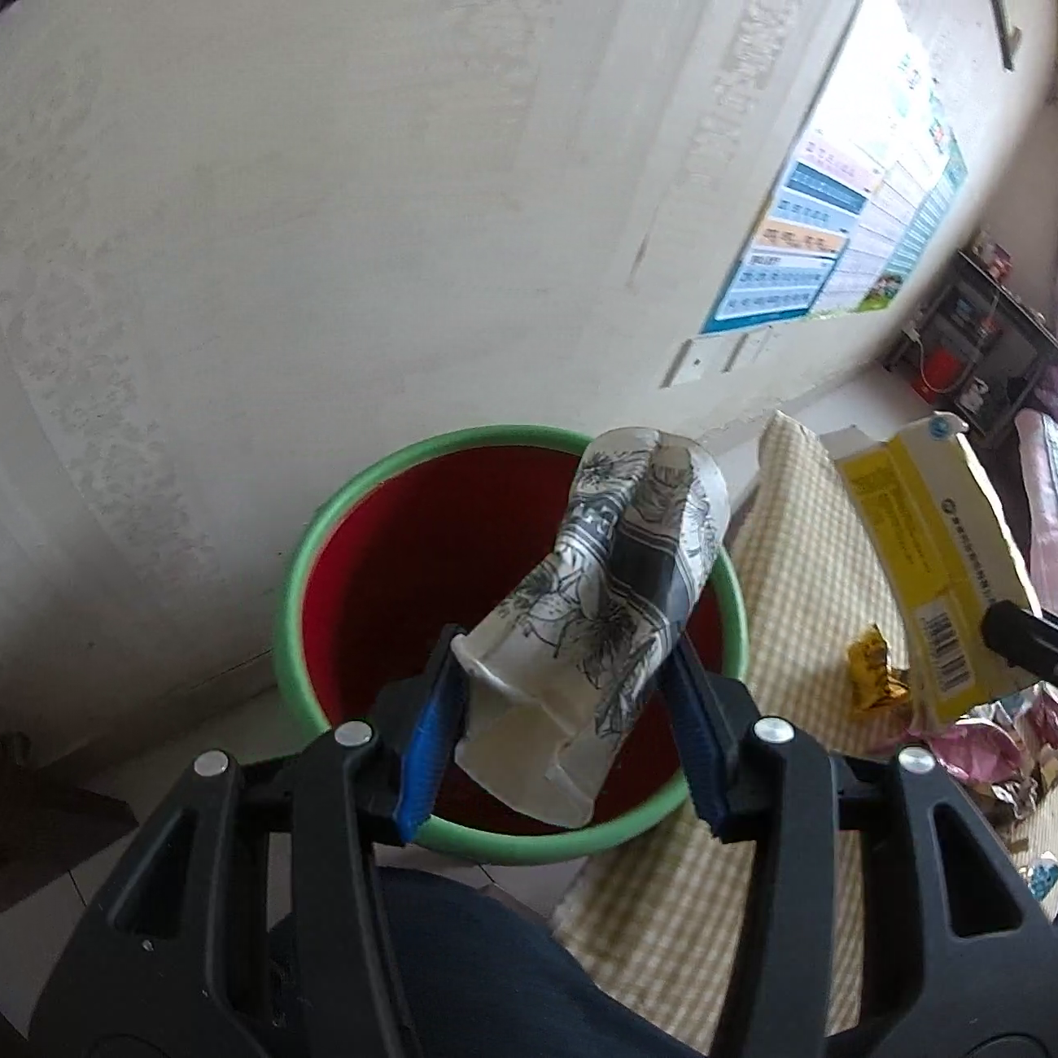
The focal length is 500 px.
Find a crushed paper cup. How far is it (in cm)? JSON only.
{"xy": [610, 593], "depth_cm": 10.6}
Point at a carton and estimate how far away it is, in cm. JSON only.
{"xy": [934, 561], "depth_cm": 14.9}
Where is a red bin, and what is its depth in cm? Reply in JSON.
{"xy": [374, 587], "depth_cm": 32.7}
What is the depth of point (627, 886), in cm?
19.6
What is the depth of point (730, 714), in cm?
8.3
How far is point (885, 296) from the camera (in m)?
1.202
